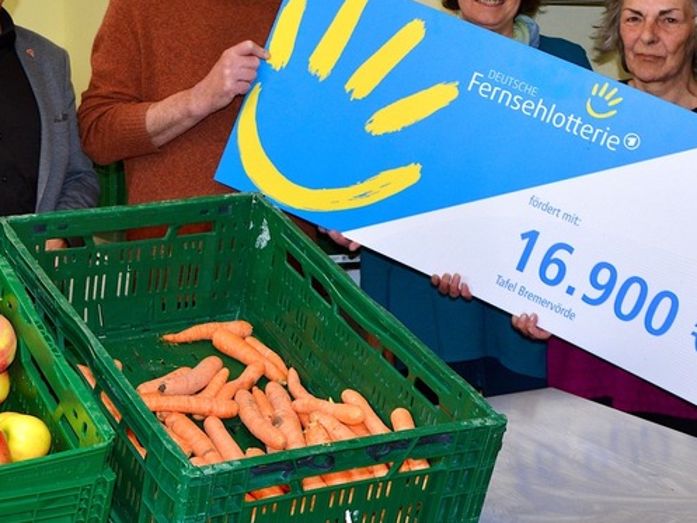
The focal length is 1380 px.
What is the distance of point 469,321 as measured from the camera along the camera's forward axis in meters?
2.79

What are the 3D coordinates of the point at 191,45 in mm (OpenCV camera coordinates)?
(-312, -428, 2726)

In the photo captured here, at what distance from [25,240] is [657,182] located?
41.3 inches

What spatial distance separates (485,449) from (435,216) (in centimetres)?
98

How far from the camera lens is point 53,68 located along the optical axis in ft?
8.71

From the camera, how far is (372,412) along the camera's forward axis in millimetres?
1639

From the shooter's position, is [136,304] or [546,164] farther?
[546,164]

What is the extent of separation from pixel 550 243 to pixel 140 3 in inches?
38.0

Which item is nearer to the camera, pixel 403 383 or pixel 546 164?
pixel 403 383

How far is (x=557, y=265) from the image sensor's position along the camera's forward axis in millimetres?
2342

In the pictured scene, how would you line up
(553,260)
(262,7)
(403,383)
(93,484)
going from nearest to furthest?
1. (93,484)
2. (403,383)
3. (553,260)
4. (262,7)

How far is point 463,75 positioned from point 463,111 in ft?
0.20

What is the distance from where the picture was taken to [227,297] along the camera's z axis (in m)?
1.99

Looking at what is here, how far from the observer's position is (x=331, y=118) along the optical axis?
8.00ft

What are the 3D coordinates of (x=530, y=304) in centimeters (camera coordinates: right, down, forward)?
(31, 7, 237)

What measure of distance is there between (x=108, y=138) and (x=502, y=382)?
37.2 inches

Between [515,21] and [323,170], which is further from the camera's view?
[515,21]

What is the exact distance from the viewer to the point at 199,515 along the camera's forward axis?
1.30 m

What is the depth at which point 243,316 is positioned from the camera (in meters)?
1.99

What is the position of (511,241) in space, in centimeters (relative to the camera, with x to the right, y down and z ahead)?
(28, -3, 238)

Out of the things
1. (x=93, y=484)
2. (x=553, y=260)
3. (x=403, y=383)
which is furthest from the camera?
(x=553, y=260)

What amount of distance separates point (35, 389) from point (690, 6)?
1.67 metres

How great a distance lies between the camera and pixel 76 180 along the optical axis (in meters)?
2.68
